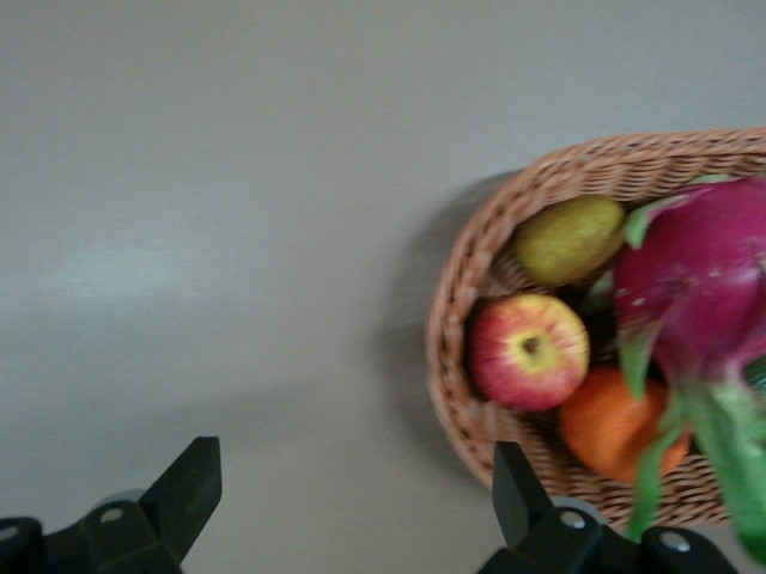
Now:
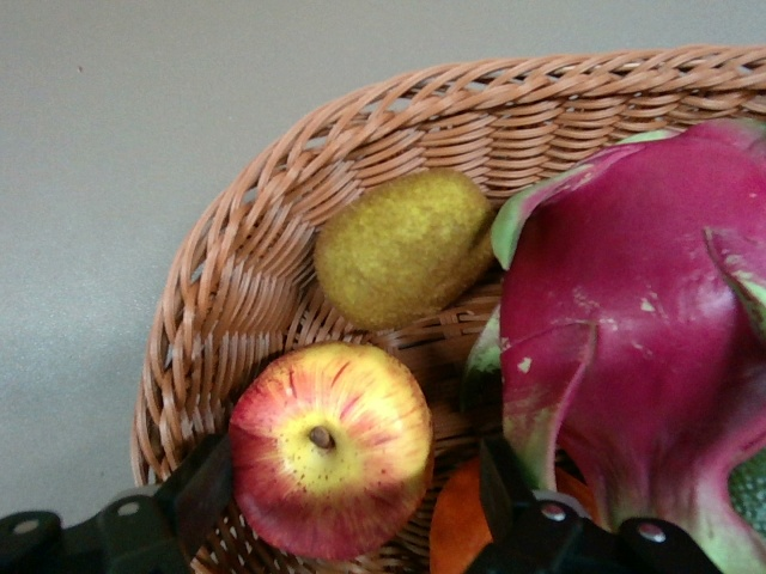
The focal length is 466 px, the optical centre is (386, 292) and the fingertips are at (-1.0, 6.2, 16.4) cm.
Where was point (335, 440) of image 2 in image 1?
[541, 346]
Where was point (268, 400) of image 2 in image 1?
[503, 323]
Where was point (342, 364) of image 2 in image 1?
[544, 304]
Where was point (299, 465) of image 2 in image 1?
[521, 358]
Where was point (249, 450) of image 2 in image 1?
[492, 350]
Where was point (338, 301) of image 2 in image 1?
[534, 269]
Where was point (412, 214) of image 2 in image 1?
[588, 222]
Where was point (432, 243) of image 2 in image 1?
[597, 238]
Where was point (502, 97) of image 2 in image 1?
[641, 157]
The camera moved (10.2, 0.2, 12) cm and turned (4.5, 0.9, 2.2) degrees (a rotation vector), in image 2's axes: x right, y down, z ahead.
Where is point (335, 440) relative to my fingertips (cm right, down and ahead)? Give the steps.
Same point in image 1: (541, 346)
Lens distortion: small
Corrected for the turn = (541, 346) rotated by (-4.5, -0.9, -2.2) degrees = (537, 377)
Parallax in x = 537 − 335 = 202 px
Pixels from centre = 537 − 386 = 151 px
Depth = (focal length × move right − pixels from centre × move ahead) / parallax = (466 × 10.2 − 151 × 12) / 202 = (4753.2 − 1812) / 202 = 2941.2 / 202 = 14.6 cm
Right of the camera = (x − centre x) × depth / focal length = (335 − 386) × 14.6 / 466 = -1.6 cm
Down from the camera = (y − centre y) × depth / focal length = (440 − 292) × 14.6 / 466 = 4.6 cm
Offset = (right, down, depth) − fingertips = (-1.6, 4.6, 14.6) − (-1.0, 6.2, 16.4) = (-0.6, -1.6, -1.8) cm
Is that point where the fingertips would close? maybe
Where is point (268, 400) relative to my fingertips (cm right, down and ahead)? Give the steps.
Same point in image 1: (503, 323)
Lens distortion: small
Corrected for the turn = (503, 323) rotated by (-4.5, -0.9, -2.2) degrees = (498, 355)
Parallax in x = 498 − 268 = 230 px
Pixels from centre = 498 − 386 = 112 px
Depth = (focal length × move right − pixels from centre × move ahead) / parallax = (466 × 10.2 − 112 × 12) / 230 = (4753.2 − 1344) / 230 = 3409.2 / 230 = 14.8 cm
Right of the camera = (x − centre x) × depth / focal length = (268 − 386) × 14.8 / 466 = -3.7 cm
Down from the camera = (y − centre y) × depth / focal length = (400 − 292) × 14.8 / 466 = 3.4 cm
Offset = (right, down, depth) − fingertips = (-3.7, 3.4, 14.8) − (-1.0, 6.2, 16.4) = (-2.7, -2.8, -1.6) cm
Is that point where the fingertips would close? no
